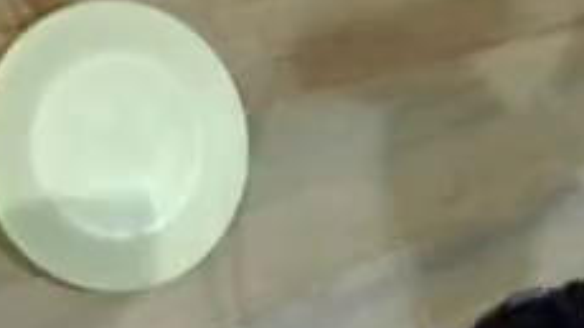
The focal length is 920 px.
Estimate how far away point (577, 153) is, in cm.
59.1
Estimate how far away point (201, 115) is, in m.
0.40
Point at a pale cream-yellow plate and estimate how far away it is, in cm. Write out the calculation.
Position in the image: (112, 146)
Endpoints: (110, 1), (110, 291)
Apparent span = 291 - 1 = 290 px
Physical span ≈ 11.5 cm
Depth = focal length × physical span / apparent span = 920 × 11.5 / 290 = 36.5 cm
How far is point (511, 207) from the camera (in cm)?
54.9
